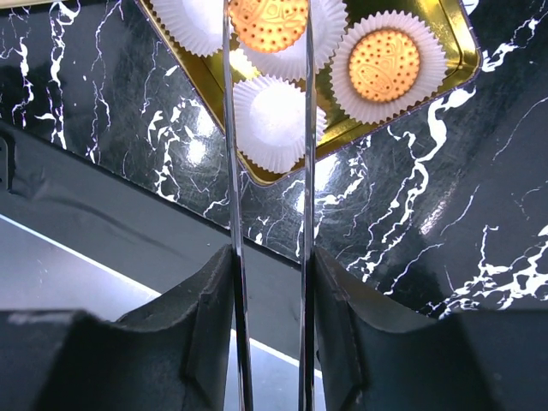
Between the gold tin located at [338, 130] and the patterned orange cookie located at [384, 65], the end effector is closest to the gold tin.
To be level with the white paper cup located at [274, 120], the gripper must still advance 13.5 centimetres.
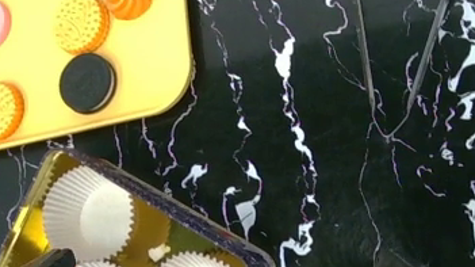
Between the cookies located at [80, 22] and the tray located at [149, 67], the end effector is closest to the tray.
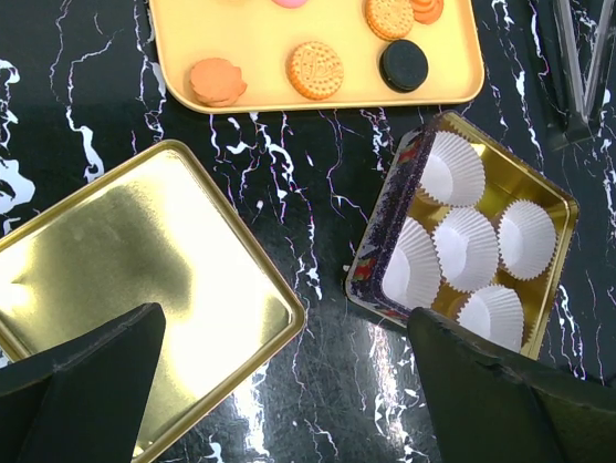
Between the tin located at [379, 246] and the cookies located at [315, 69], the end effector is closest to the tin.
